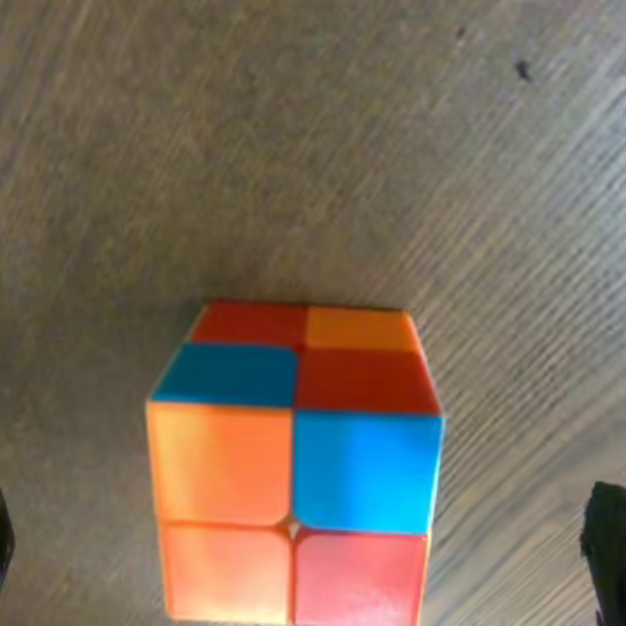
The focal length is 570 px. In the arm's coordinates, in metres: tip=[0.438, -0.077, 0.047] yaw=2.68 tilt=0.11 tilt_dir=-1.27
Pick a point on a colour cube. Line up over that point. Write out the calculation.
Colour cube: pixel (294, 416)
Going straight down, the gripper lands at: (284, 501)
Gap right in the image ~ 0.002 m
Gap up in the image ~ 0.017 m
Image right, in the arm's axes = (cos(yaw), sin(yaw)) = (cos(2.68), sin(2.68)) = (-0.895, 0.445)
Image up, in the arm's axes = (-sin(yaw), cos(yaw)) = (-0.445, -0.895)
Move = gap right * image right + gap up * image up = 0.002 * (-0.895, 0.445) + 0.017 * (-0.445, -0.895) = (-0.009, -0.014) m
Target = tip + move = (0.438, -0.077) + (-0.009, -0.014) = (0.429, -0.091) m
Length of the move = sqrt((-0.009)**2 + (-0.014)**2) = 0.017 m
Lined up before moving (within 0.02 m)? 0.017 < 0.02, so yes
